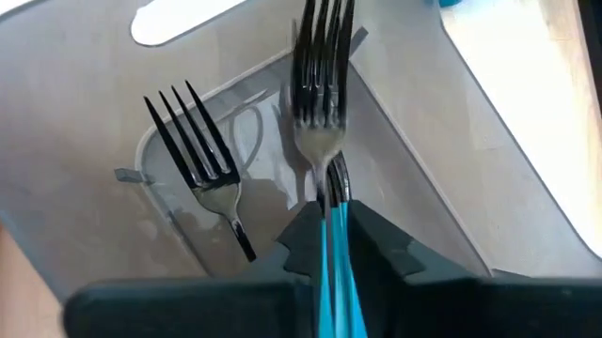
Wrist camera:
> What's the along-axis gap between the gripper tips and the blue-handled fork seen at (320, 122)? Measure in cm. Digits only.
2.0
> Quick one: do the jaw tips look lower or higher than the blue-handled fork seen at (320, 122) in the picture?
lower
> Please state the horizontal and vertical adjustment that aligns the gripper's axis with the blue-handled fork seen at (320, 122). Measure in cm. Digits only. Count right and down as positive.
-0.3, -3.1
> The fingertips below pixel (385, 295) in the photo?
no
